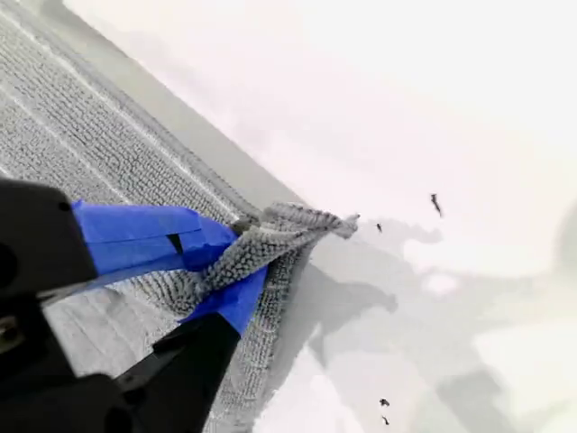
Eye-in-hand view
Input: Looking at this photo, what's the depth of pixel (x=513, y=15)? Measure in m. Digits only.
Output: 0.103
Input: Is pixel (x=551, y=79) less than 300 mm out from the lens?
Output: Yes.
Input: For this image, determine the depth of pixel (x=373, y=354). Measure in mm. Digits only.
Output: 163
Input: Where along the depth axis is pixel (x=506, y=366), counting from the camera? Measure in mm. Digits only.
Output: 144
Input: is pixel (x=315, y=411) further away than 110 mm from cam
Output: Yes.
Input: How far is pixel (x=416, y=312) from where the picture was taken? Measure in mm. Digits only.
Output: 149
